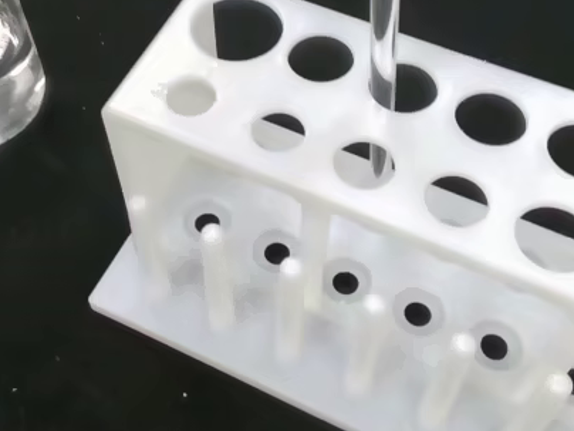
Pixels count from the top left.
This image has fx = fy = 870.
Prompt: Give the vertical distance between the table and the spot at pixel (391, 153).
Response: 8.8 cm

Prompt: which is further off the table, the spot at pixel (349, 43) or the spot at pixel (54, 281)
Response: the spot at pixel (349, 43)

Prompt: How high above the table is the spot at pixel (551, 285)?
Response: 9.0 cm

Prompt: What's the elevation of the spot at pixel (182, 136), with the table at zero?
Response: 8.8 cm

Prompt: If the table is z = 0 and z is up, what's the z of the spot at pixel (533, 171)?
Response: 8.9 cm

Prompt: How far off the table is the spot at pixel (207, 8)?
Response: 8.6 cm

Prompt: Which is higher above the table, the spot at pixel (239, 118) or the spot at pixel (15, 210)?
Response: the spot at pixel (239, 118)

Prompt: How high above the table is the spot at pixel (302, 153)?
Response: 8.8 cm

